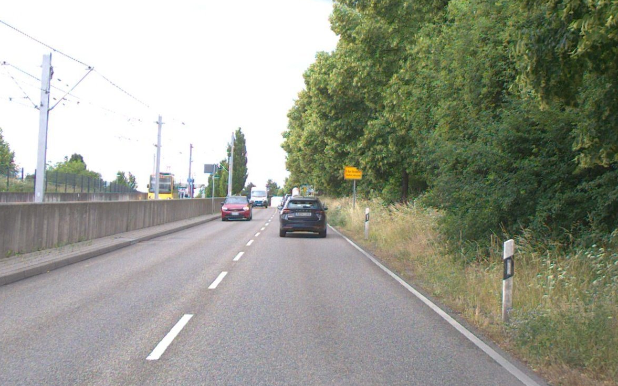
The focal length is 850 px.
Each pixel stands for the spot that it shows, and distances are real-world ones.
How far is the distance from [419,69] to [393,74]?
2476 mm

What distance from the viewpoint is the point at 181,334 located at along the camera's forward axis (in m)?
9.49

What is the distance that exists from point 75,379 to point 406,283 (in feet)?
29.4

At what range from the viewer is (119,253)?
2204 cm

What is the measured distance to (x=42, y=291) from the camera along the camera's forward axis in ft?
44.4

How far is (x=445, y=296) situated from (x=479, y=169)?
10.3 ft

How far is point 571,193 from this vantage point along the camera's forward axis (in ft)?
48.7

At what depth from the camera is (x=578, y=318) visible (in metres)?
8.39

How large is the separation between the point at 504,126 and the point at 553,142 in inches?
38.6

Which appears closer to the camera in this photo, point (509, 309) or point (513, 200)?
point (509, 309)

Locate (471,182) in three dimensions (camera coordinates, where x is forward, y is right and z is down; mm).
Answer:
(17356, 3323, -205)

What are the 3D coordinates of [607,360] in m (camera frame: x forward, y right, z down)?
(7.83, 2.76, 1.48)

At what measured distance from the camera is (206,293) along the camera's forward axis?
13.4m

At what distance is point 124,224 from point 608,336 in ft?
75.3

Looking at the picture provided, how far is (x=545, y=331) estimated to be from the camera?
8617mm

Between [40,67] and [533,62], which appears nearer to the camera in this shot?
[533,62]

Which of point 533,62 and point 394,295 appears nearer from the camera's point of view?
point 533,62

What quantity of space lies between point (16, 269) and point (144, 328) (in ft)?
21.2

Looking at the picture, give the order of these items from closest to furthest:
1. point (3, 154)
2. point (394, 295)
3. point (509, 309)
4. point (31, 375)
point (31, 375) < point (509, 309) < point (394, 295) < point (3, 154)

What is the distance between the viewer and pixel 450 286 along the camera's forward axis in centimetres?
1422

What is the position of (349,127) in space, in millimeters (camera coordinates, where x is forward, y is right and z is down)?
(35429, 1695, -2594)

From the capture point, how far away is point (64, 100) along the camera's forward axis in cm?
3527

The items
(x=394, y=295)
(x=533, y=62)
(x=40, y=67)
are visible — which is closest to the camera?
(x=533, y=62)
